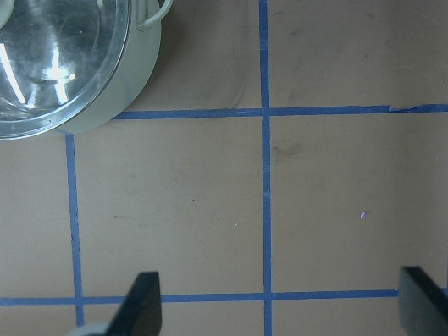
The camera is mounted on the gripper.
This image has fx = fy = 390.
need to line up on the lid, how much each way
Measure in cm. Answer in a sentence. To line the gripper up with the lid, it should move 21 centimetres to the left and 16 centimetres up.
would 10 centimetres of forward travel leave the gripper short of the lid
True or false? True.
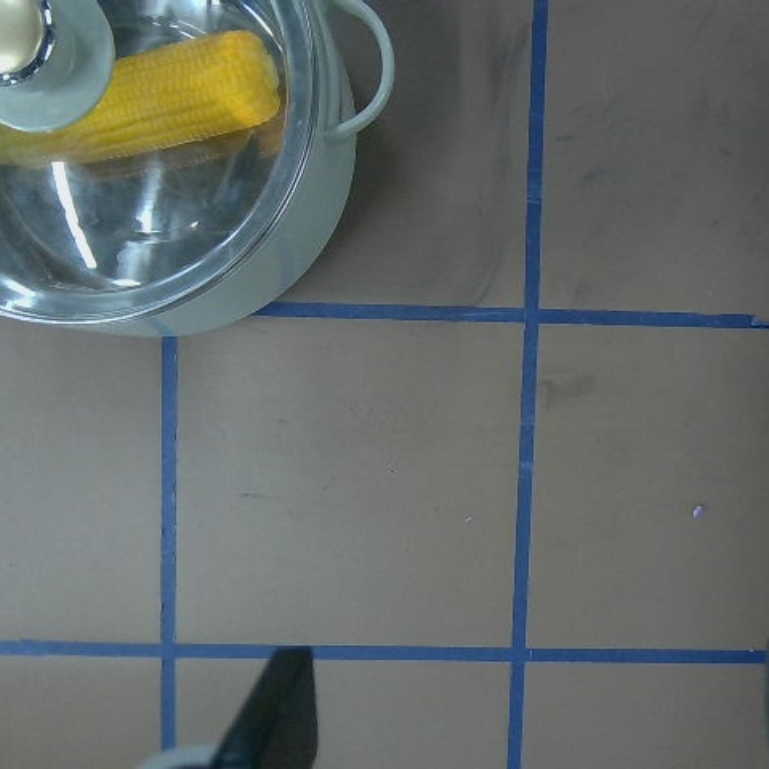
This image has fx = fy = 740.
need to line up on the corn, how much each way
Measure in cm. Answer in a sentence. To line the gripper up with the corn, it should move 16 centimetres to the left and 19 centimetres up.
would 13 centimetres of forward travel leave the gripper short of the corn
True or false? True.
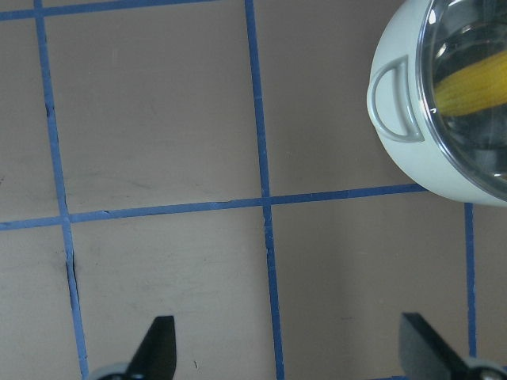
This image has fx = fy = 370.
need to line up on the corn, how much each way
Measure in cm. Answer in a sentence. To line the gripper up with the corn, it should move 19 centimetres to the right and 13 centimetres up.
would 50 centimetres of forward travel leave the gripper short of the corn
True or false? False.
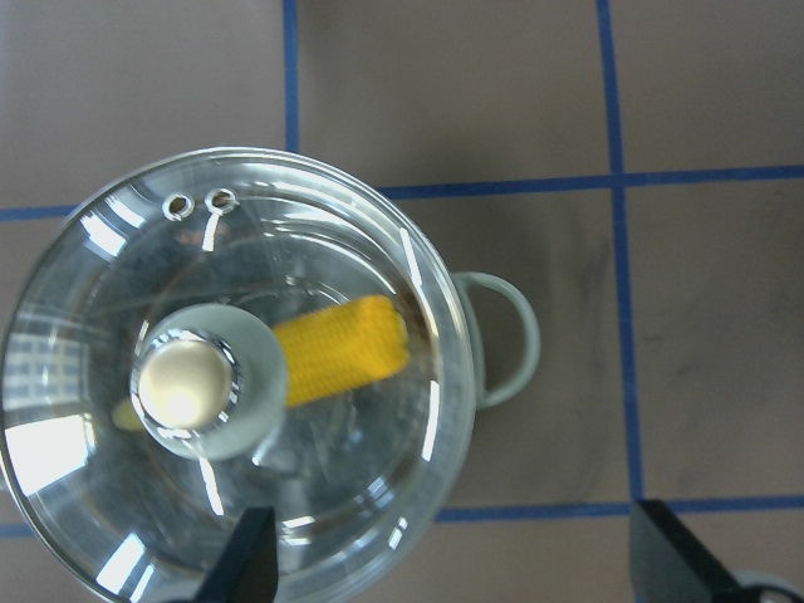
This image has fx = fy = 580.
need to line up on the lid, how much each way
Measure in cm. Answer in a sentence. To line the gripper up with the lid, it should move 9 centimetres to the left and 8 centimetres up.
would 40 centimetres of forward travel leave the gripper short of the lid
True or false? False.
